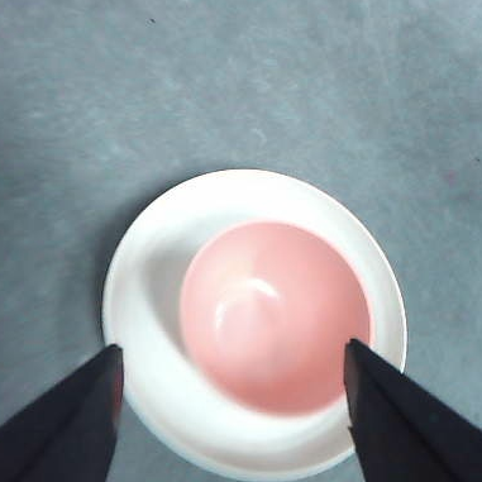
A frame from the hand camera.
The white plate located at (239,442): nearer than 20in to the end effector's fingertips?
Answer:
yes
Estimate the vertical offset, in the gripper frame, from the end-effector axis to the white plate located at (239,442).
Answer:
down by 7.0in
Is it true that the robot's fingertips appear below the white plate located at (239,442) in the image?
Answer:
no
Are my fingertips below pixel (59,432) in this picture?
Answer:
no
